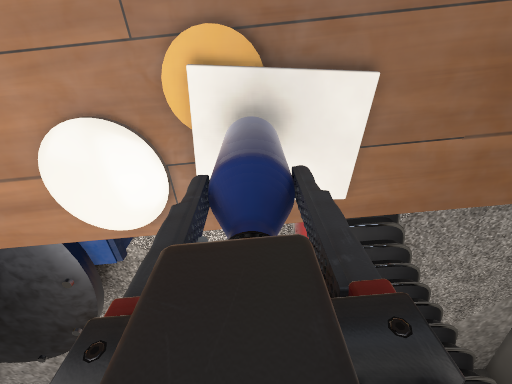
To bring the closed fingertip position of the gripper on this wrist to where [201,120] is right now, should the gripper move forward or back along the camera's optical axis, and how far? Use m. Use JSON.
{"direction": "forward", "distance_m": 0.098}

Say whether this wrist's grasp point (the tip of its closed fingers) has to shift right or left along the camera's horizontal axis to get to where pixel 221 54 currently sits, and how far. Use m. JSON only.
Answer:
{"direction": "left", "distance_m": 0.031}

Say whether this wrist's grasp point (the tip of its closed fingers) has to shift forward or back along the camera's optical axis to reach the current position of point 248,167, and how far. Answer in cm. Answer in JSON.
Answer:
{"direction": "back", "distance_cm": 3.2}

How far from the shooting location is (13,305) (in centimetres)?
112.7

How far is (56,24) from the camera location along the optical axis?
0.807 feet

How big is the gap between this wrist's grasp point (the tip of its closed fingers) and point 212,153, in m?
0.13

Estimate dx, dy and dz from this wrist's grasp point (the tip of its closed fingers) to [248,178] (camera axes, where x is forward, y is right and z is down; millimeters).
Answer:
(-37, -1, 0)

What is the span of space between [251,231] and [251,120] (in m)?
0.14

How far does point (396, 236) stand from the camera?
0.95m

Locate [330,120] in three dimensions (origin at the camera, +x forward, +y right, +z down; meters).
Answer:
(0.280, 0.085, -0.081)

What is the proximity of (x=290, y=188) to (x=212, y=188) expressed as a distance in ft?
0.15

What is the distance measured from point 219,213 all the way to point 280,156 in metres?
0.06

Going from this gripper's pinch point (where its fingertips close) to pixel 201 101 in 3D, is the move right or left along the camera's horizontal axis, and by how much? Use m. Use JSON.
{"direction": "left", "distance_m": 0.053}

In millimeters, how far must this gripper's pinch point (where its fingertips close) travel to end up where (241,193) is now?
44

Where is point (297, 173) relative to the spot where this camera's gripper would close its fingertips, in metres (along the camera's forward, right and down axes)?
(-0.016, 0.029, -0.004)

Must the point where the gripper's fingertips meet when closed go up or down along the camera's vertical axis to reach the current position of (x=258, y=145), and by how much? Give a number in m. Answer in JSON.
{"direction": "up", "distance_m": 0.023}

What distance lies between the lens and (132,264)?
4.803ft

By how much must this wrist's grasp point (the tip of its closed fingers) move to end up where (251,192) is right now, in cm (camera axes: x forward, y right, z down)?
(-4.3, 0.1, 0.8)

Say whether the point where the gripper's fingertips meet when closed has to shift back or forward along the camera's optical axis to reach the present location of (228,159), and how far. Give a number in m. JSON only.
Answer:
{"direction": "back", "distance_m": 0.022}

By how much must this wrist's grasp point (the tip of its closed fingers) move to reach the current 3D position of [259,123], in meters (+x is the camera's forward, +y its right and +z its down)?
(0.047, 0.006, -0.053)
